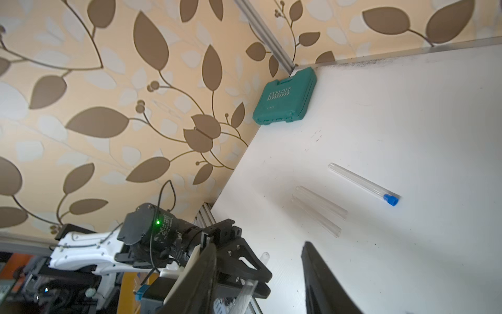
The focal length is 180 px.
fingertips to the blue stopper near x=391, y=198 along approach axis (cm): 20.2
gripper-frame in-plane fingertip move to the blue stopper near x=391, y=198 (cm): 25.6 right and 13.2 down
